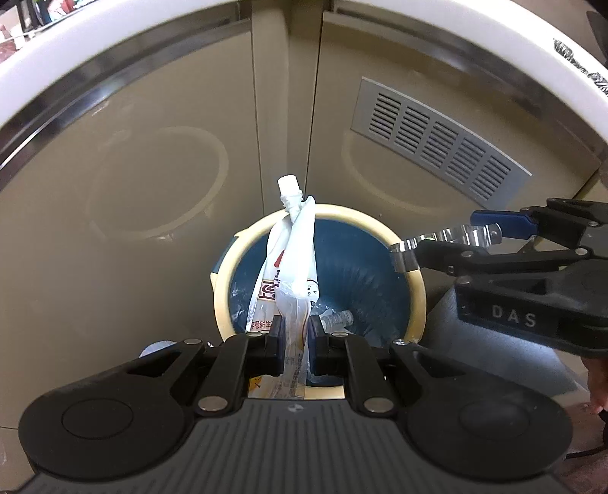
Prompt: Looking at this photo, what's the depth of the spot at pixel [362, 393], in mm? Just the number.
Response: 63

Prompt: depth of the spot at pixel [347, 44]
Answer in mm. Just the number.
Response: 257

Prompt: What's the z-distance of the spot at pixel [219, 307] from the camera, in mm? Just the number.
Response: 349

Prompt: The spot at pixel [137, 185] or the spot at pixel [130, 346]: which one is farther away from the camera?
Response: spot at pixel [130, 346]

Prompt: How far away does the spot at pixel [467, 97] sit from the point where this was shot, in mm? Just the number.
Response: 223

